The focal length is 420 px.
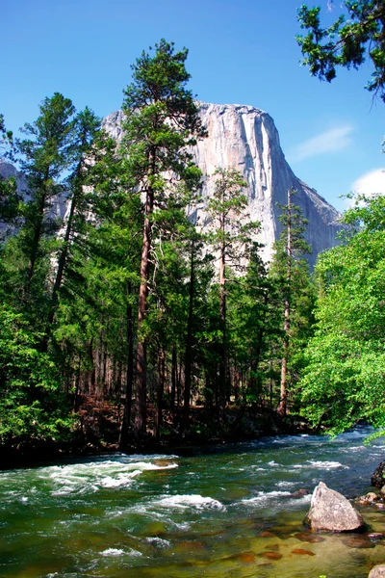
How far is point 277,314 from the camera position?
31.2 meters

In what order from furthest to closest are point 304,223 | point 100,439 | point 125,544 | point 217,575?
point 304,223, point 100,439, point 125,544, point 217,575

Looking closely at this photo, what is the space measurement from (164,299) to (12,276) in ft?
22.5

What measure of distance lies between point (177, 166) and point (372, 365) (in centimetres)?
1363

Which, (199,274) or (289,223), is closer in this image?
(199,274)

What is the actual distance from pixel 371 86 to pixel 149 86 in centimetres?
1437

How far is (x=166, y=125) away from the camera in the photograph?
67.1ft

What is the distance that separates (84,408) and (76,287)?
7000mm

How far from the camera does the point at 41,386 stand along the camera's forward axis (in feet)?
55.9

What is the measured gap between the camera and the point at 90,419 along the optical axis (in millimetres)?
21125

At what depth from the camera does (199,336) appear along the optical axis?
24.8 meters

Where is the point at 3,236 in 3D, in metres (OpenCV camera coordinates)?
(-7.89, -2.19, 17.48)

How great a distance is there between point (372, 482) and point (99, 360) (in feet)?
91.9

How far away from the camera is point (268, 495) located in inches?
427

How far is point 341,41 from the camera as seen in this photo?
7.64m

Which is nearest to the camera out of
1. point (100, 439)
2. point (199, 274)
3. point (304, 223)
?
point (100, 439)

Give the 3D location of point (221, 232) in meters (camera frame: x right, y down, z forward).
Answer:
(1.82, -3.49, 25.95)

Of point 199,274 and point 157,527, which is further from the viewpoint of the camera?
point 199,274

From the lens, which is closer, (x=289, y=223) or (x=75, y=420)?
(x=75, y=420)

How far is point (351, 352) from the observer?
11.4 meters

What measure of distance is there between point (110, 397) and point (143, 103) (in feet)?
67.6

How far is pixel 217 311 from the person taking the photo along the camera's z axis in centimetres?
2766

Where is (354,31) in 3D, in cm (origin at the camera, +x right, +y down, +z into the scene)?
(290, -460, 748)
